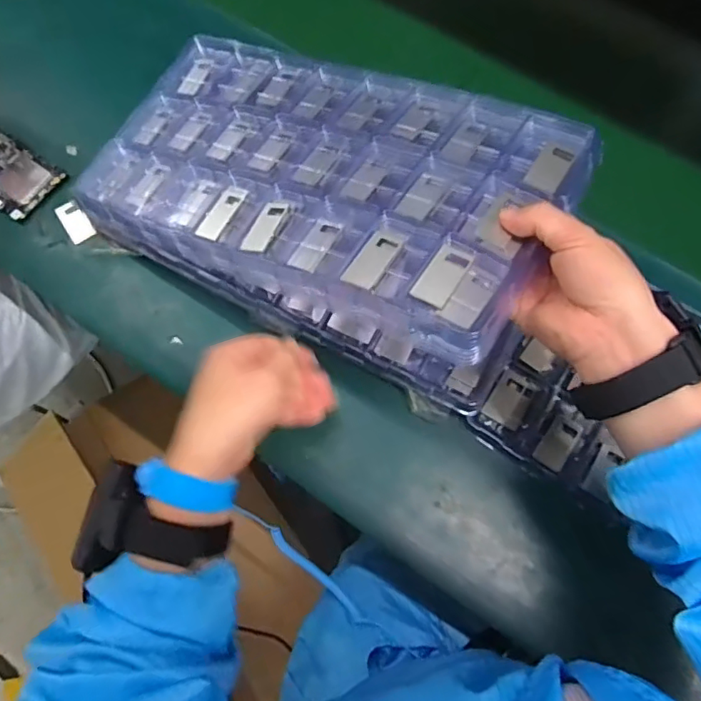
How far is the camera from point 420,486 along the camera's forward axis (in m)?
0.45

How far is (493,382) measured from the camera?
47.1cm

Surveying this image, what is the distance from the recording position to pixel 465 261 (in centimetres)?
33.5

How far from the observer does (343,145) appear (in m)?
0.42

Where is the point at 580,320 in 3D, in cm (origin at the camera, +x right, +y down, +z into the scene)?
(13.2, -1.7, 31.5)

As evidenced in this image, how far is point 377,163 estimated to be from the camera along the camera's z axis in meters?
0.40

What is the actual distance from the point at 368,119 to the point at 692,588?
14.98 inches

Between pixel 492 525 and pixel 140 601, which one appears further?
pixel 492 525

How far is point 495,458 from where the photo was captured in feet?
1.52

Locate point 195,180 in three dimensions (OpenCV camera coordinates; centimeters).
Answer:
(-12.5, -13.8, 44.4)

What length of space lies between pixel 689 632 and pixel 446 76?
1.763 feet

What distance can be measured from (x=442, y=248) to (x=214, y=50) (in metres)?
0.35

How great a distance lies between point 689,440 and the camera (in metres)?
0.29

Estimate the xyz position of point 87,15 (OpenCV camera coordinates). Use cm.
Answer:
(-30.3, -38.7, 63.2)

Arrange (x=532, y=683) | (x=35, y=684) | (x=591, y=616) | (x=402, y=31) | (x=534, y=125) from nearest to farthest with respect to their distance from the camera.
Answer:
1. (x=532, y=683)
2. (x=35, y=684)
3. (x=534, y=125)
4. (x=591, y=616)
5. (x=402, y=31)

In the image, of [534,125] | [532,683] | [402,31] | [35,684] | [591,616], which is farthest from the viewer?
[402,31]

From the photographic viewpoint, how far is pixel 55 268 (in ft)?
1.65

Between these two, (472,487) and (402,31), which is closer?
(472,487)

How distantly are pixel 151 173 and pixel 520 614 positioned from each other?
466 millimetres

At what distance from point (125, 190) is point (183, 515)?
0.29m

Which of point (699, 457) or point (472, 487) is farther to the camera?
point (472, 487)

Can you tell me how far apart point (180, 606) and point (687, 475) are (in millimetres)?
292

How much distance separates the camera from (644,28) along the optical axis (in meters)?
0.67
